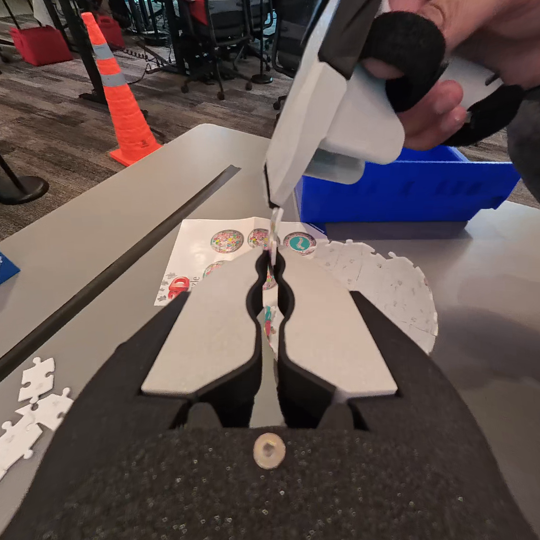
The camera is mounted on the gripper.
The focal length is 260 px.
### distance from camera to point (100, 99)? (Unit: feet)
Roughly 7.6 ft.

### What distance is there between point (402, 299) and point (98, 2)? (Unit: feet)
17.7 ft

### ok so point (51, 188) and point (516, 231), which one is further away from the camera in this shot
Farther: point (51, 188)

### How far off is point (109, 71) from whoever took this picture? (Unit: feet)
That's 4.5 ft.

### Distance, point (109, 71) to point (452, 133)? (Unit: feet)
I get 6.0 ft.

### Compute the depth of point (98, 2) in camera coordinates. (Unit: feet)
Estimated at 11.4 ft.

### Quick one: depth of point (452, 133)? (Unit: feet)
Looks like 0.5 ft.

